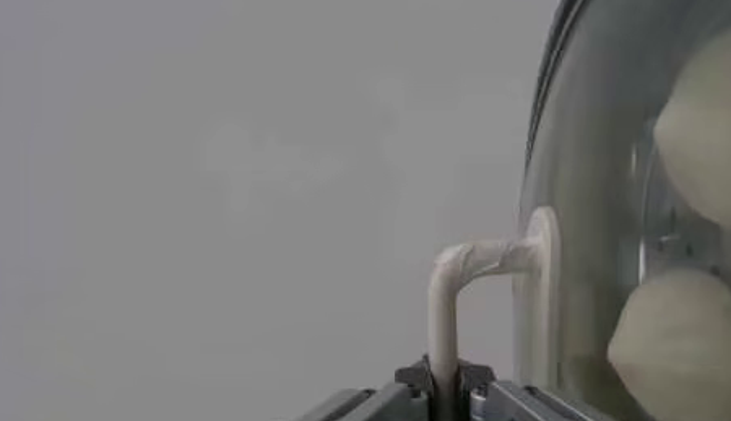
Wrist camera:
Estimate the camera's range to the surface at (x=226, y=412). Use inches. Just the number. 21.4
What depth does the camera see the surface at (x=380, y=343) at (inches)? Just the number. 21.1
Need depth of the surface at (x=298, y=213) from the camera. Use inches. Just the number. 22.0
